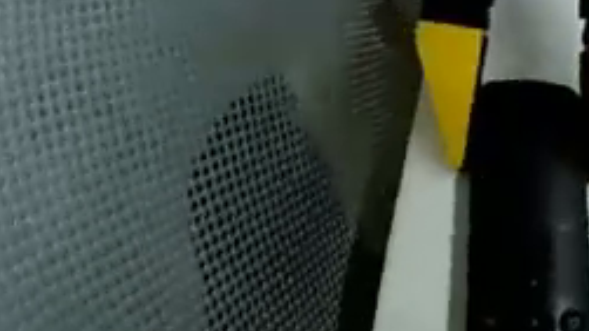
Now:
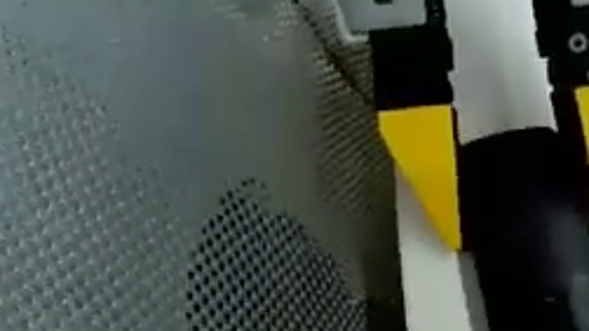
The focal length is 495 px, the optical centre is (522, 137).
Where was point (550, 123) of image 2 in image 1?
[571, 80]
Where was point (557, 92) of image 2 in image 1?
[586, 51]
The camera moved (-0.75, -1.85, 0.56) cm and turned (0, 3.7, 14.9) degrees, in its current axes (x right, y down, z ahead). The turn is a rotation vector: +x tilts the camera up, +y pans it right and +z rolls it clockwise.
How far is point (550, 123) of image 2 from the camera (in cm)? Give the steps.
Same point in image 1: (571, 80)
Lens distortion: small
Corrected for the turn = (571, 80) rotated by (0, -3.7, -14.9) degrees = (523, 74)
Disparity in y = 74 - 123 = -49 px
Pixels from centre = 74 - 137 = -63 px
Depth = (focal length · move down - pixels from centre · move ahead) / disparity = (495 · (-1.85) - (-63) · 0.56) / (-49) = (-915.75 - (-35.28)) / (-49) = -880.47 / (-49) = 18.0 cm
